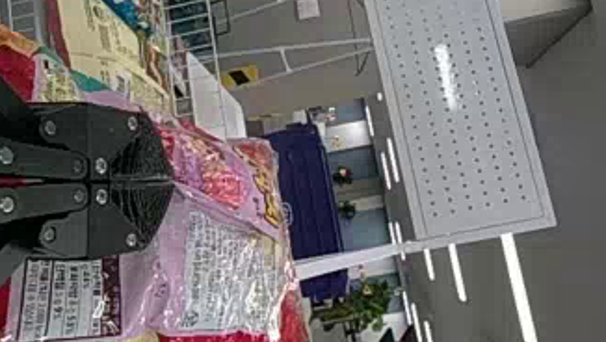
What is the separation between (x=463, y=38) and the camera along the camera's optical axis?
0.582 meters

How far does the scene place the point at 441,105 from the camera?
568mm

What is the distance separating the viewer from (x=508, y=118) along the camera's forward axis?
558 mm

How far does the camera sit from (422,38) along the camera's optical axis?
586mm

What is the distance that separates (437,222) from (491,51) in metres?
0.259

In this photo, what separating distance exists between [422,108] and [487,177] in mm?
130

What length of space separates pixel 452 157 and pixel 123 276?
46.9 cm

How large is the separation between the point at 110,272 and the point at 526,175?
1.737ft

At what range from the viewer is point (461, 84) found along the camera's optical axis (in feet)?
1.871

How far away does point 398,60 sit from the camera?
1.915ft

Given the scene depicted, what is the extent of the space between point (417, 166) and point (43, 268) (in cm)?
47.1

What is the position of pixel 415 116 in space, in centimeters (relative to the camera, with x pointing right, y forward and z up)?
(15.8, 56.8, 7.7)

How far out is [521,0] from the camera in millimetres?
2236

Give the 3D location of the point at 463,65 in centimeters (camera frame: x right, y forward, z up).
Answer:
(23.0, 57.5, 15.0)

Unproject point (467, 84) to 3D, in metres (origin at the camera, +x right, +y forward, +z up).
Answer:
(0.233, 0.570, 0.122)

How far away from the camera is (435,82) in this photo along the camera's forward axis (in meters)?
0.574

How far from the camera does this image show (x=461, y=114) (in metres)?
0.563

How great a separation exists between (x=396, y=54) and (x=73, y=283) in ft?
1.701
